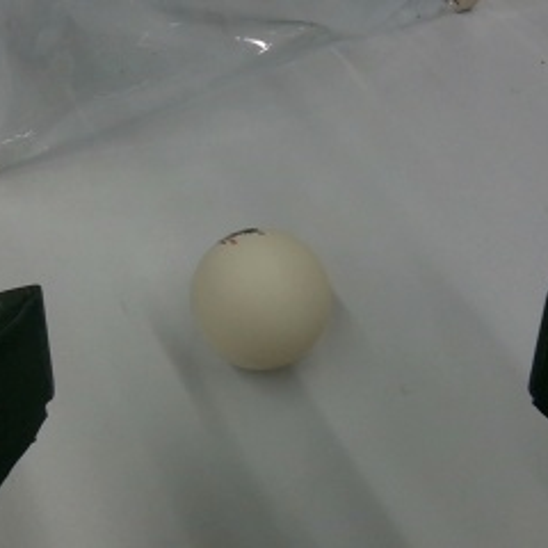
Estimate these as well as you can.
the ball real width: 3.9 cm
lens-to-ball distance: 12.5 cm
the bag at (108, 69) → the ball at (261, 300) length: 13.9 cm
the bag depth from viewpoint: 20.8 cm
